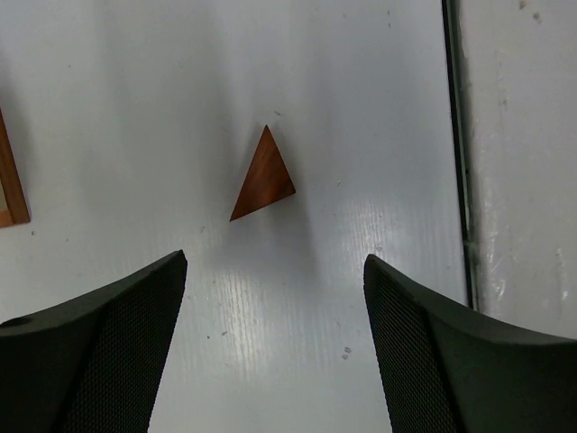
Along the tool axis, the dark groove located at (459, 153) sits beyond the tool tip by 3.9 inches.
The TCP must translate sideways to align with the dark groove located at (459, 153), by 4.6 inches right.
